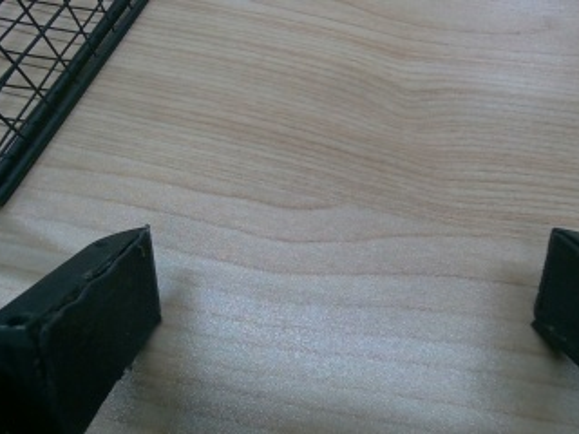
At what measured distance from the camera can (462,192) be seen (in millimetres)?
108

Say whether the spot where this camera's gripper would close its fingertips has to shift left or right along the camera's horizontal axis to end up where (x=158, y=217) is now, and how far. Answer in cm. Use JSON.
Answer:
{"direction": "left", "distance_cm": 5.1}

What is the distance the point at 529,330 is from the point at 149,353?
9.0 centimetres

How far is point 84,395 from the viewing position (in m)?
0.062

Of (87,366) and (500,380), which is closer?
(87,366)

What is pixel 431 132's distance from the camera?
118 mm

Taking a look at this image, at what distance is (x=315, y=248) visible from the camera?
0.103m

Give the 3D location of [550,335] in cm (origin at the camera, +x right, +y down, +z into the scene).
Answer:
(5.8, 2.6, 8.3)

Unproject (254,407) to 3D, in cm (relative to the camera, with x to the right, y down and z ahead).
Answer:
(-0.8, 4.2, 8.7)

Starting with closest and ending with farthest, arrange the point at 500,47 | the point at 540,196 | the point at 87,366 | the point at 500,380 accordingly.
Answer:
the point at 87,366 < the point at 500,380 < the point at 540,196 < the point at 500,47

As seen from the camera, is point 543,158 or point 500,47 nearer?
point 543,158

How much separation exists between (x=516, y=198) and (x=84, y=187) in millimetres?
123

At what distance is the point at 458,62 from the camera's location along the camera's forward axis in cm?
13.0

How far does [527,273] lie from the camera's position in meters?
0.096

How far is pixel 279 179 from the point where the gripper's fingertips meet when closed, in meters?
0.025

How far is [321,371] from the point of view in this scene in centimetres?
8.9

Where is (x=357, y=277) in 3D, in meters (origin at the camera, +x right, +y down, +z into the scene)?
(0.017, 0.015, 0.099)

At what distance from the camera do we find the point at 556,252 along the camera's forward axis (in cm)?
7.4

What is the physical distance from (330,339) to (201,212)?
1.90 inches

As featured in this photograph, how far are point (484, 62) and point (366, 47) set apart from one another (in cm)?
4.0

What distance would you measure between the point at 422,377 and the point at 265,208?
0.058m

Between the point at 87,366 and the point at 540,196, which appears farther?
the point at 540,196

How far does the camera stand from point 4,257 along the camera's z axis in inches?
4.21

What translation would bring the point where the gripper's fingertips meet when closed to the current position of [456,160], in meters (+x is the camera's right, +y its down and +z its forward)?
(0.034, -0.023, 0.001)

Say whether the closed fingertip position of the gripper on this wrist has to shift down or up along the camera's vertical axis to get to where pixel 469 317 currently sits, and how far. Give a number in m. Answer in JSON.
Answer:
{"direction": "down", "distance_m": 0.018}

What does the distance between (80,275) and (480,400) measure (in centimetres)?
8.4

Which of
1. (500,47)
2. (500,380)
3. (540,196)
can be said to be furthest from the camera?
(500,47)
